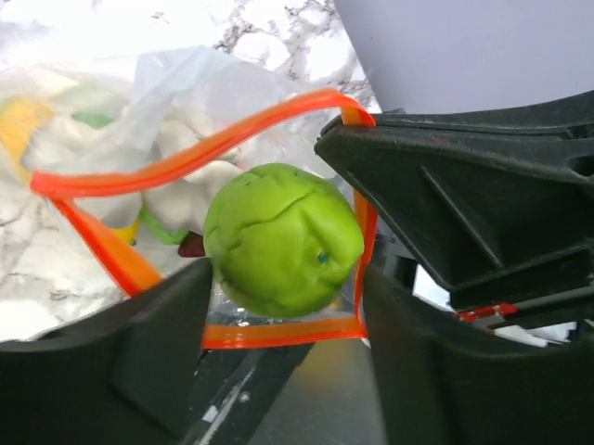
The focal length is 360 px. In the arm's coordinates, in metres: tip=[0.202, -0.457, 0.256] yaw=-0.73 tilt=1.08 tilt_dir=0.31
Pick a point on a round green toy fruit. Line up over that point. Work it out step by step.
Round green toy fruit: at (283, 238)
Spot straight below the gripper: (283, 272)
Gap right in the picture ≈ -0.013 m
Gap up in the picture ≈ 0.015 m
Picture right, in the arm's axes = (cos(yaw), sin(yaw)) = (cos(-0.73), sin(-0.73)) = (0.745, -0.667)
Picture up, in the arm's axes = (-sin(yaw), cos(yaw)) = (0.667, 0.745)
Move = gap right * picture right + gap up * picture up = -0.013 * (0.745, -0.667) + 0.015 * (0.667, 0.745) = (0.000, 0.020) m
Goal = tip + move = (0.202, -0.457) + (0.000, 0.020) = (0.202, -0.437) m
Length of the move = sqrt(0.000^2 + 0.020^2) = 0.02000 m
Lined up before moving (within 0.02 m)? 0.02000 >= 0.02, so no
